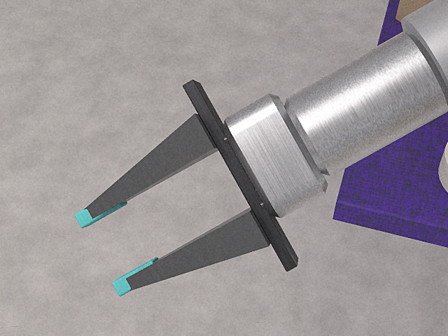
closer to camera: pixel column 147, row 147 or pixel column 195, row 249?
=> pixel column 195, row 249
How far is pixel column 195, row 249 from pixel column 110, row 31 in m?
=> 1.7 metres
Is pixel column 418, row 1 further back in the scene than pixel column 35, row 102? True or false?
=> false
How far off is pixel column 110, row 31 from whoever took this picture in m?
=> 2.0 metres
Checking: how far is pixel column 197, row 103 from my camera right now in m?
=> 0.4 metres
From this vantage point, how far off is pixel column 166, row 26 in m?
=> 2.0 metres
